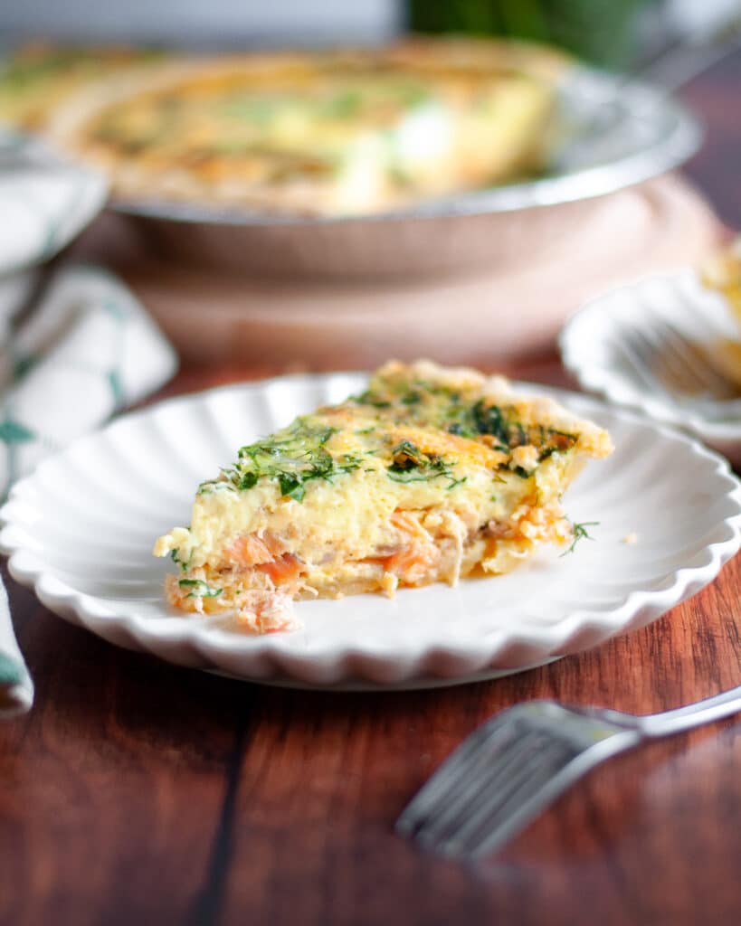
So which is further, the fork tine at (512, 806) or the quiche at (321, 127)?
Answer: The quiche.
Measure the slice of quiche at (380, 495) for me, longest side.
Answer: Approx. 115 mm.
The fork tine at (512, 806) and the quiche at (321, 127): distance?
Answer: Approx. 510 mm.
